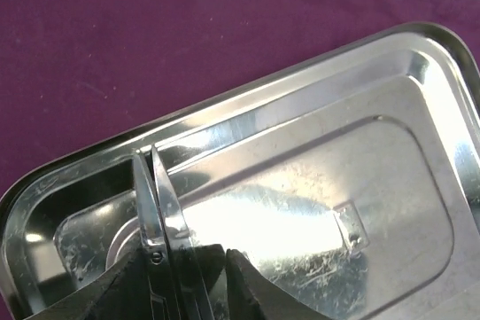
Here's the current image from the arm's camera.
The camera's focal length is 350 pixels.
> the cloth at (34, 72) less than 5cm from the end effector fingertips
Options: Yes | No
No
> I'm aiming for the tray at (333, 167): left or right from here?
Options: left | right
right
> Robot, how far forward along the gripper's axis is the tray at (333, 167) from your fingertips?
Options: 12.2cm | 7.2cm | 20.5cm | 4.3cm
4.3cm
